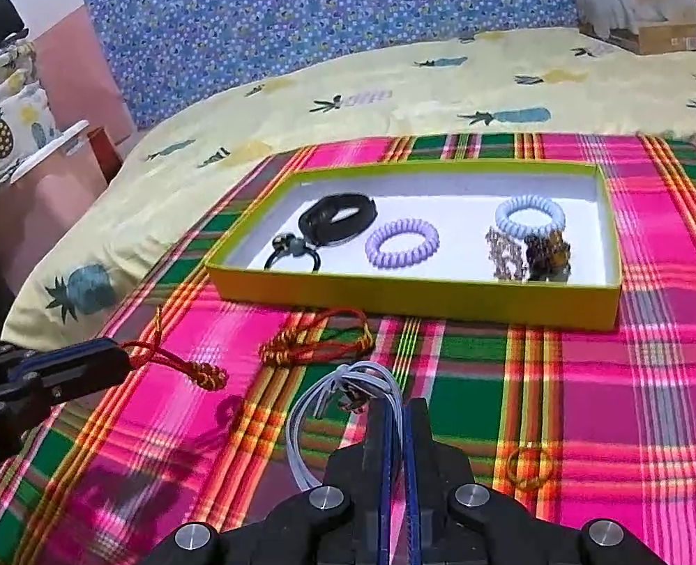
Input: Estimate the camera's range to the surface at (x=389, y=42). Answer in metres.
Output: It's roughly 1.33 metres from the lens.
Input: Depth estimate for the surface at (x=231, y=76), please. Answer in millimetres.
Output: The surface at (x=231, y=76) sits about 1372 millimetres away.
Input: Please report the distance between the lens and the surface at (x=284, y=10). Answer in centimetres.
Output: I'd say 124 centimetres.
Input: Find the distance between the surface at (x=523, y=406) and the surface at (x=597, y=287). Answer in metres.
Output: Around 0.07 metres, point to point.
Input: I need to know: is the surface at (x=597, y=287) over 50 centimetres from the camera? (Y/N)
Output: N.
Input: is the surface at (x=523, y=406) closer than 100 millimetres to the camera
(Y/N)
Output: N.
